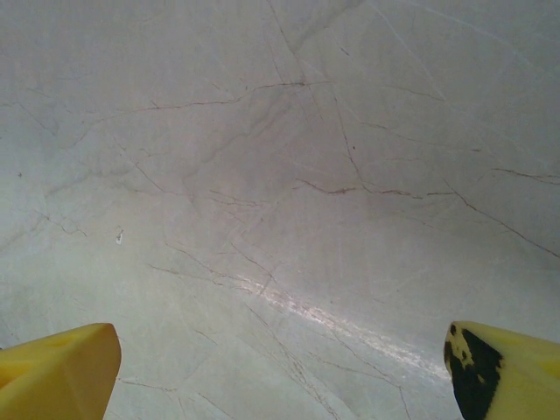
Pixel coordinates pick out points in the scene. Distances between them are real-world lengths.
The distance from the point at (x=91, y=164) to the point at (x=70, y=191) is 3.3 cm.
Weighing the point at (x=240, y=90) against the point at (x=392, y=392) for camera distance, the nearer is the point at (x=392, y=392).
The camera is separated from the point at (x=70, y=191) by 25.8 cm.
